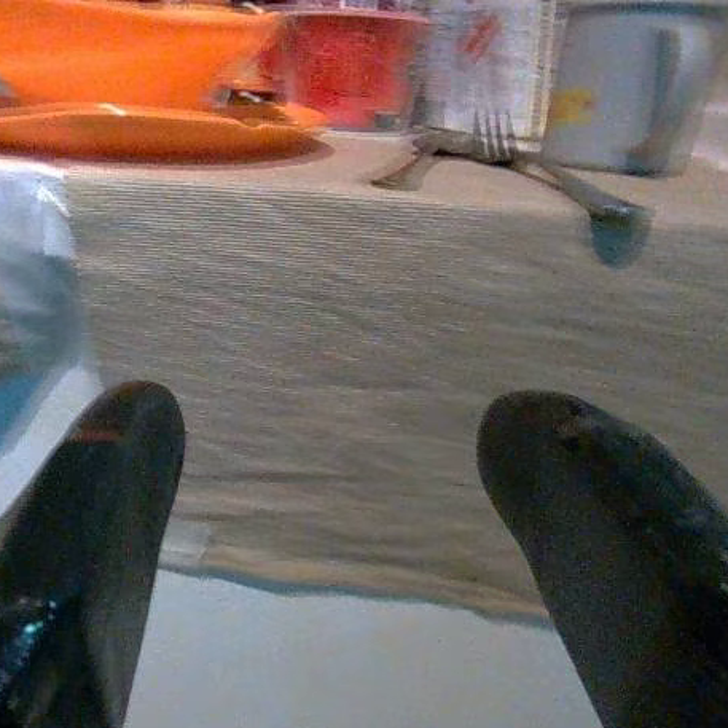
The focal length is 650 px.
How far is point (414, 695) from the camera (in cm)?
36.1
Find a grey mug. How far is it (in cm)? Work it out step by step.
Position in the image: (634, 83)
Edges: (556, 69), (707, 94)
Size in pixels = sqrt((707 - 556)^2 + (94 - 69)^2) = 153 px
Real size: about 7.6 cm
Distance = focal length * real size / size in pixels = 650 * 7.6 / 153 = 32.3 cm
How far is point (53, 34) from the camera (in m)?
0.309
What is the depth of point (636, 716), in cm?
6.8
